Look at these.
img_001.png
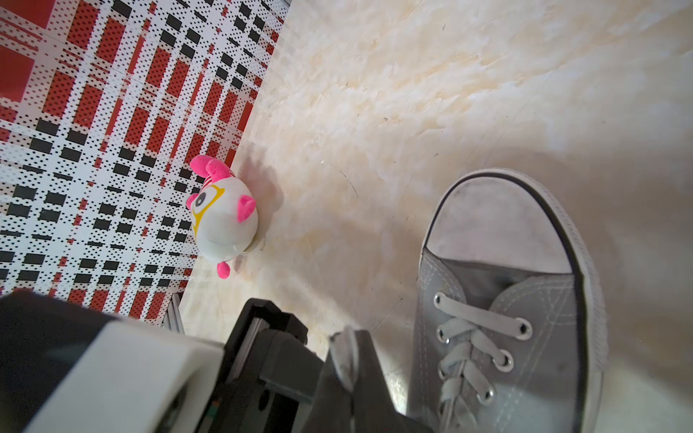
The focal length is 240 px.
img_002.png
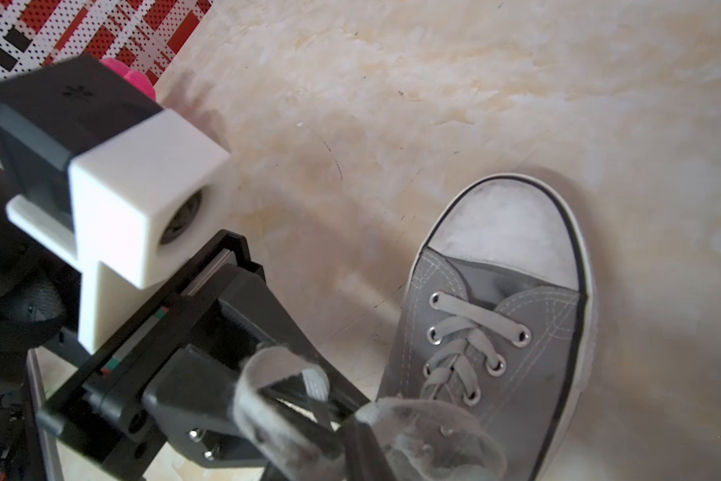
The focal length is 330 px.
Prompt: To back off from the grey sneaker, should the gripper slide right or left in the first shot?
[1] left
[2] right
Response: [1] left

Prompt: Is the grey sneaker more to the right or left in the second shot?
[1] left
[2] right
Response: [2] right

